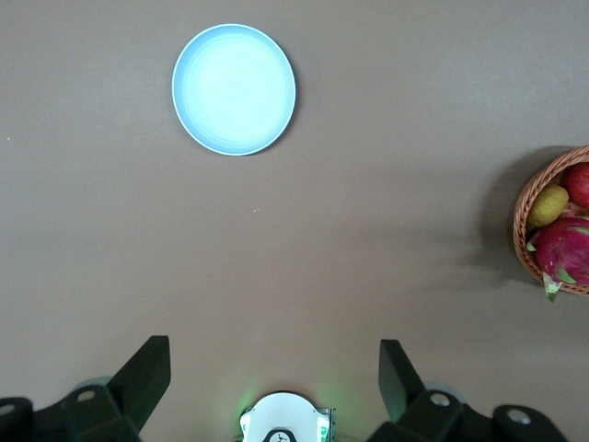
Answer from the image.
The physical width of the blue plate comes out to 19.8cm.
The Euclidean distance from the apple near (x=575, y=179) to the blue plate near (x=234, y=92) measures 55.4cm.
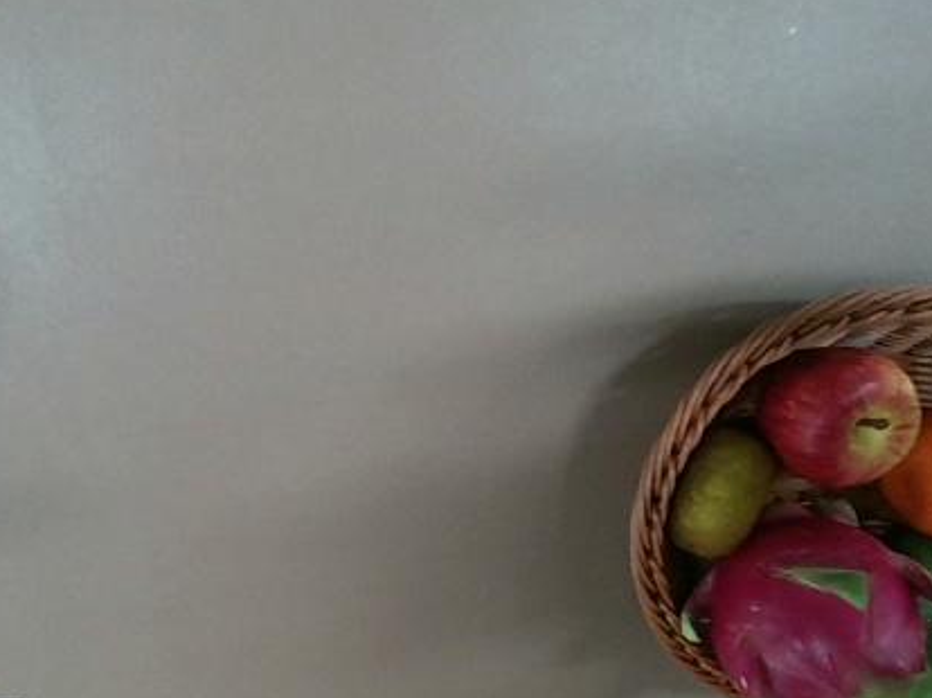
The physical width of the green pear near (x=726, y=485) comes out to 4.4cm.
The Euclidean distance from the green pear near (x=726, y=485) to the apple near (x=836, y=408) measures 6.3cm.
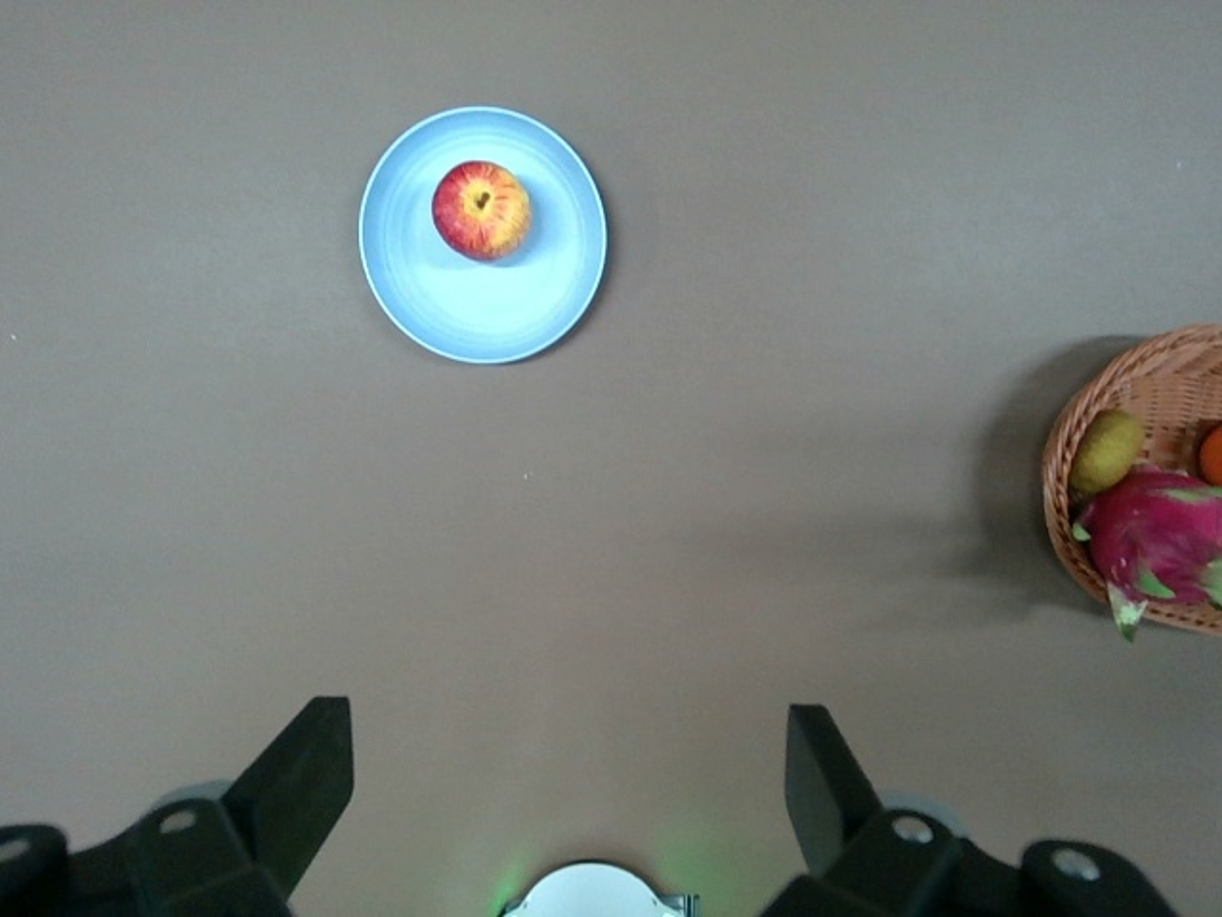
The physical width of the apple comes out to 7.2cm.
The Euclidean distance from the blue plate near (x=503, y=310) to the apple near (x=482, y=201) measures 9.8cm.
